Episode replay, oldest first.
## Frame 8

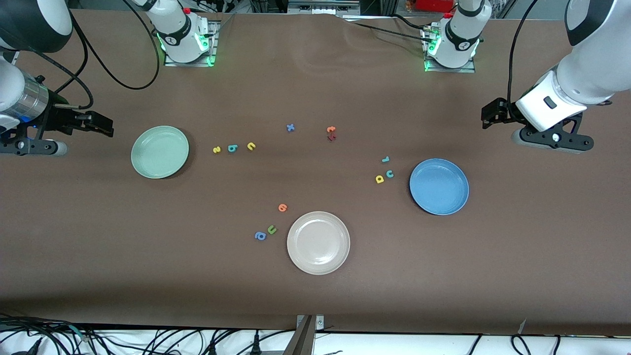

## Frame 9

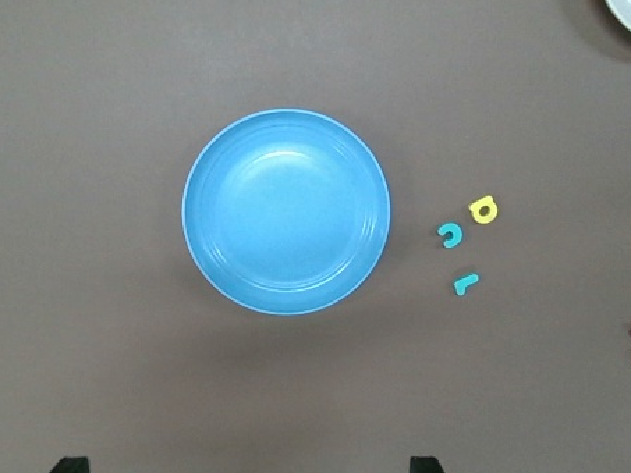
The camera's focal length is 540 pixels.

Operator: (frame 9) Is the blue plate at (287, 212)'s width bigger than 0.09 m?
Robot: yes
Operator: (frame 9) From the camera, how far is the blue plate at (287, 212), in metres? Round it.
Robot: 0.53 m
